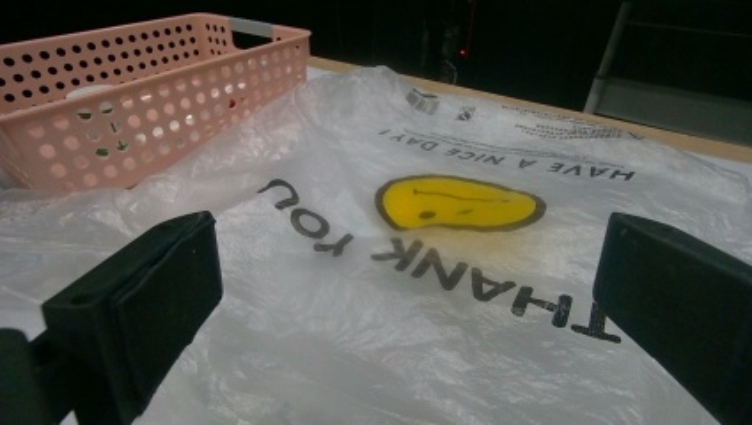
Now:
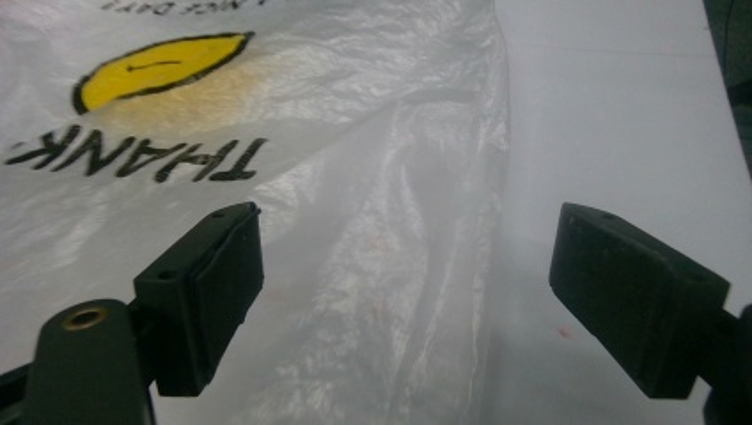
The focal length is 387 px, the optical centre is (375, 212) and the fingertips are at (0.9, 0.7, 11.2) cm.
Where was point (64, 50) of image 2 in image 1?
[357, 162]
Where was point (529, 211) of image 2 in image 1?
out of view
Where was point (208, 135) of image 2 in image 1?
[531, 281]
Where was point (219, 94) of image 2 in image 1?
[529, 247]
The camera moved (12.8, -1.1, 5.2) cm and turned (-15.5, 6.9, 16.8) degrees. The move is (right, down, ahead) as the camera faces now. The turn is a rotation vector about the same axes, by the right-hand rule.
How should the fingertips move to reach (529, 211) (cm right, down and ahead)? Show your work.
Same point in image 1: out of view, so can't triangulate
Depth by eye ~ 13.2 cm
Right of the camera = (x - centre x) * depth / focal length = (529 - 375) * 13.2 / 387 = 5.3 cm
Down from the camera = (y - centre y) * depth / focal length = (211 - 212) * 13.2 / 387 = 0.0 cm
Offset = (right, down, depth) - fingertips = (5.3, 0.0, 13.2) - (0.9, 0.7, 11.2) = (4.4, -0.7, 2.0) cm
If I closed now, would that point be between the fingertips? no
